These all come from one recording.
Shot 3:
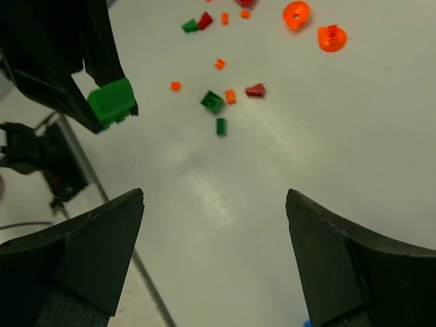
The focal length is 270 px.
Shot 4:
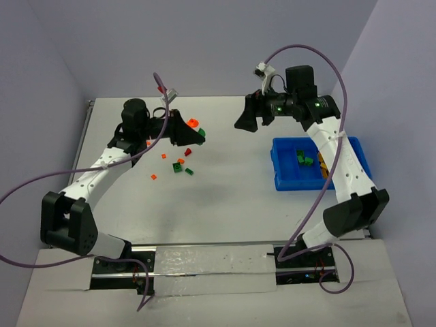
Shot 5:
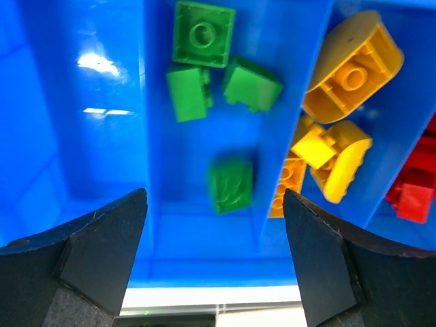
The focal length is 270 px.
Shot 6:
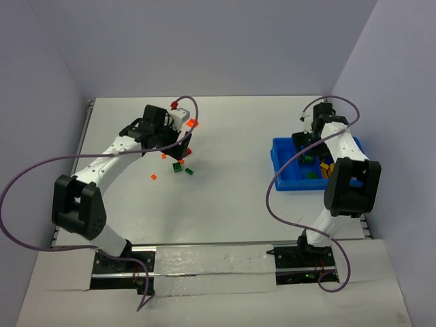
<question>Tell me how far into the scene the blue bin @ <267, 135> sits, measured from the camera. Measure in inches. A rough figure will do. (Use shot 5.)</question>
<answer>About 8 inches</answer>
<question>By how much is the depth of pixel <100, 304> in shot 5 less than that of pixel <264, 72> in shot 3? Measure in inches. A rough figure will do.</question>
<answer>16 inches</answer>
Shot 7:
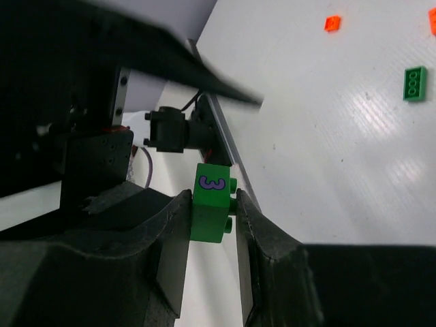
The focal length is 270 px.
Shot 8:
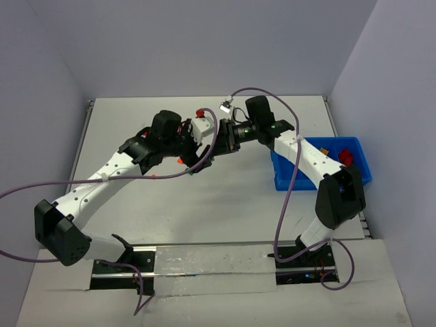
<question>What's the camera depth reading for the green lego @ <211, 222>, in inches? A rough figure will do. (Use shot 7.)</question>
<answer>About 6 inches</answer>
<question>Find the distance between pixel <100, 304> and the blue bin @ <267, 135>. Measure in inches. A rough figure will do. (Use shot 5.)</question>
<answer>About 6 inches</answer>
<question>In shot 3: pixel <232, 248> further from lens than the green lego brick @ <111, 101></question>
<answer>Yes</answer>
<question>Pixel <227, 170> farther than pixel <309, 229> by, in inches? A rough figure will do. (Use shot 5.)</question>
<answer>About 4 inches</answer>
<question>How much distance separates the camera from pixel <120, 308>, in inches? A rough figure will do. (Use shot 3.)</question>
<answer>About 20 inches</answer>
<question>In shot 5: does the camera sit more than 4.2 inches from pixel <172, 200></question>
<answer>Yes</answer>
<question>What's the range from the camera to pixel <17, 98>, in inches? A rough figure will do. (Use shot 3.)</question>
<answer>About 28 inches</answer>
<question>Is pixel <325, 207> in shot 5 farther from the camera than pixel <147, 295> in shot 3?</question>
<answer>No</answer>
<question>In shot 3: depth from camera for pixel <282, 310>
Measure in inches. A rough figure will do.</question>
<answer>About 16 inches</answer>
